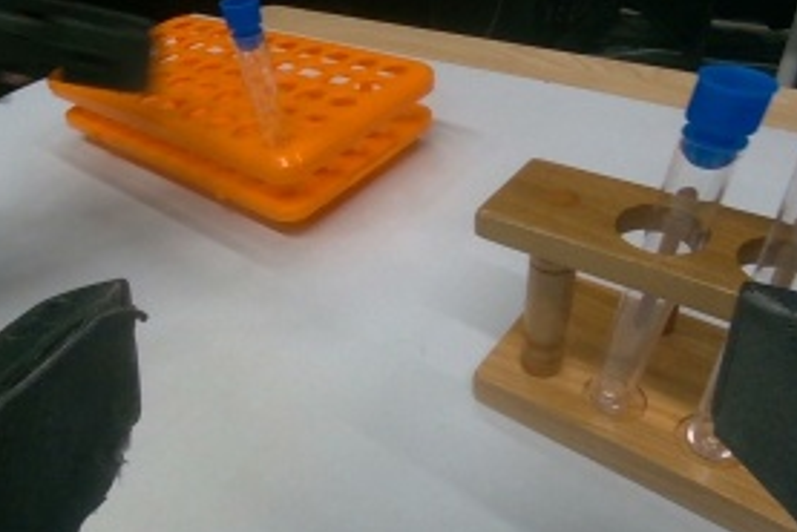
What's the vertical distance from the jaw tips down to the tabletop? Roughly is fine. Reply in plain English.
I'd estimate 11 cm.

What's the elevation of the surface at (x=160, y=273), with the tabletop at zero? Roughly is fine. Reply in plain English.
Its height is 0 cm.

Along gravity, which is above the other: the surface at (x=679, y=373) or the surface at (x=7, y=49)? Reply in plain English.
The surface at (x=7, y=49) is higher.

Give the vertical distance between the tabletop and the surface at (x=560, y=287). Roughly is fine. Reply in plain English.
Its height is 6 cm.

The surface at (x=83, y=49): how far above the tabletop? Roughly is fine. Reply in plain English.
Its height is 11 cm.

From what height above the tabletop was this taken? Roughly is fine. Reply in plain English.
The camera is at 19 cm.

